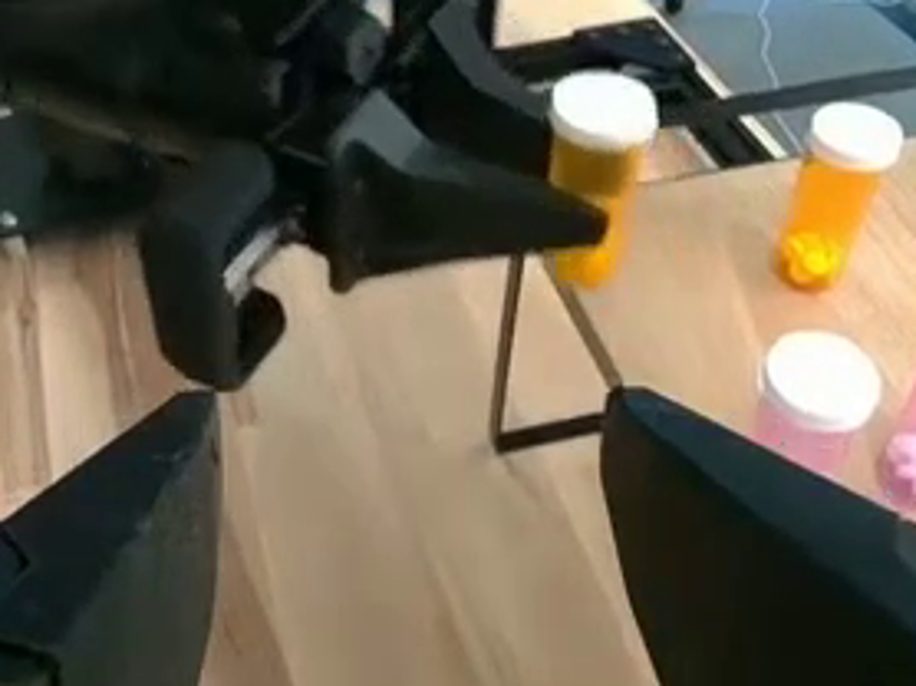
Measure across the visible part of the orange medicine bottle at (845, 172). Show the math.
Physical size: about 6.3 cm
Edges: (814, 288), (864, 107)
Apparent size = sqrt((864 - 814)^2 + (288 - 107)^2) = 188 px
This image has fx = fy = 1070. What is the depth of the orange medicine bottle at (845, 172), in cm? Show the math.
Distance from the camera = focal length * physical size / apparent size = 1070 * 6.3 / 188 = 35.9 cm
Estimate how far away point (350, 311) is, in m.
0.57
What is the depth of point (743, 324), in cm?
35.3
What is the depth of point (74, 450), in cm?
50.8
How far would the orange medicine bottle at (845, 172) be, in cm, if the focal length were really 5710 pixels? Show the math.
Distance from the camera = focal length * physical size / apparent size = 5710 * 6.3 / 188 = 191.3 cm
